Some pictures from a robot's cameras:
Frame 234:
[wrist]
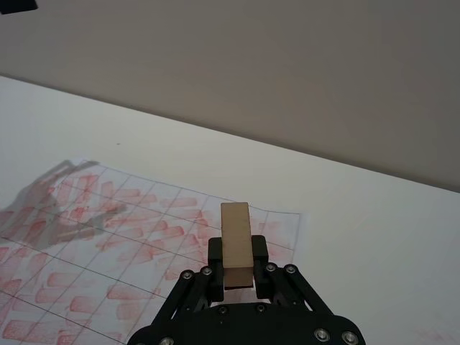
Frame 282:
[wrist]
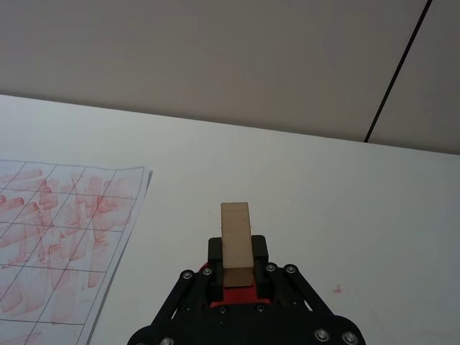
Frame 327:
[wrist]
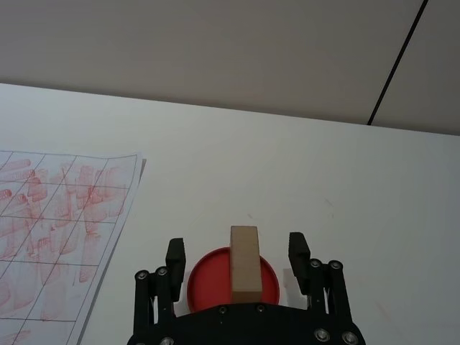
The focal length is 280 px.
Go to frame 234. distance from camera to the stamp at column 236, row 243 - 16.3 centimeters
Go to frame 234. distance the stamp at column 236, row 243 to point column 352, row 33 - 23.4 centimeters
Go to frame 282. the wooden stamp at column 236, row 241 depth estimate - 16.4 centimeters
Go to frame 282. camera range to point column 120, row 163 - 29.9 centimeters
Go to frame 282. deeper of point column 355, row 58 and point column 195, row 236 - point column 355, row 58
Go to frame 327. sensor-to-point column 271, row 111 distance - 35.6 centimeters
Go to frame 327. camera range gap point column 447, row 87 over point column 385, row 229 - 6.6 centimeters
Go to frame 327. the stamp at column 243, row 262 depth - 15.6 centimeters
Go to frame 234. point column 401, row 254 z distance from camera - 24.7 centimeters
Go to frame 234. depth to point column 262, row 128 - 36.7 centimeters
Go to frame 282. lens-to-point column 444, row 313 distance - 21.3 centimeters
